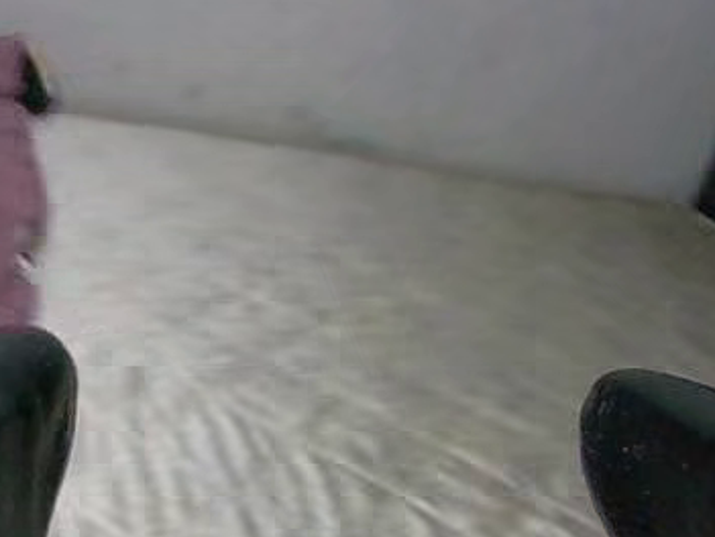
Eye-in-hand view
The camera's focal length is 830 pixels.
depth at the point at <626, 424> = 0.096 meters
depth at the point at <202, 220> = 1.031 meters
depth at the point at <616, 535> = 0.098 meters
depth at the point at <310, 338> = 0.850 meters
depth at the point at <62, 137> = 1.150 meters
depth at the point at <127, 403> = 0.672 meters
